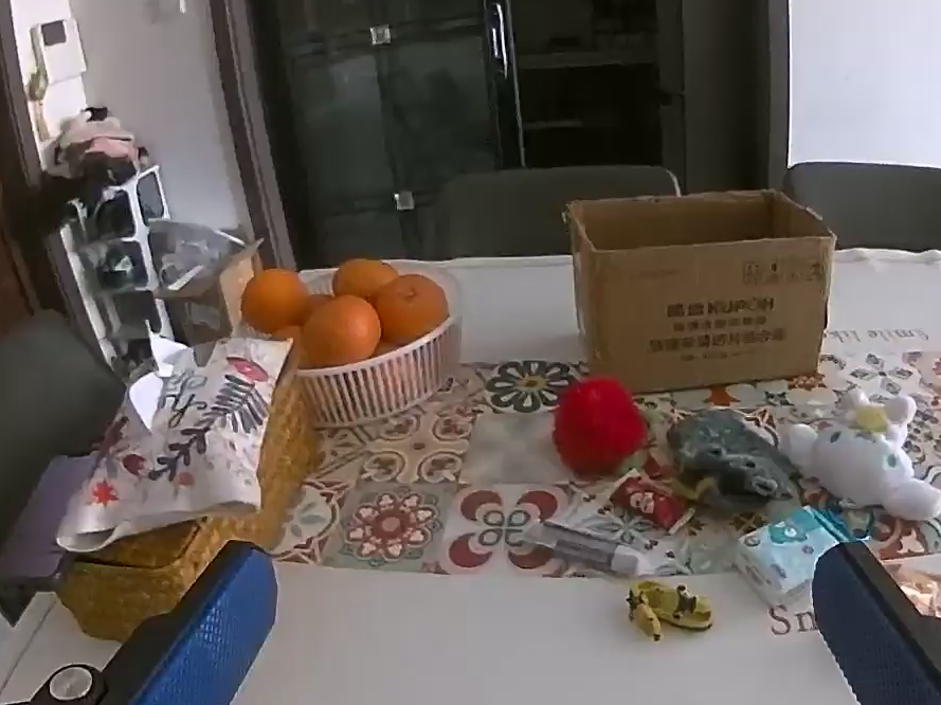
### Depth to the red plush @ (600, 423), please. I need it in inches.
Around 19.9 inches

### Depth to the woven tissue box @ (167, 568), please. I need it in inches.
Around 13.5 inches

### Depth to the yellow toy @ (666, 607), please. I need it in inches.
Around 15.4 inches

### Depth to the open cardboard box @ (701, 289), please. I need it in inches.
Around 22.1 inches

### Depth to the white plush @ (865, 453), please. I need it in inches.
Around 17.5 inches

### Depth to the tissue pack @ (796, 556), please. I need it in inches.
Around 15.6 inches

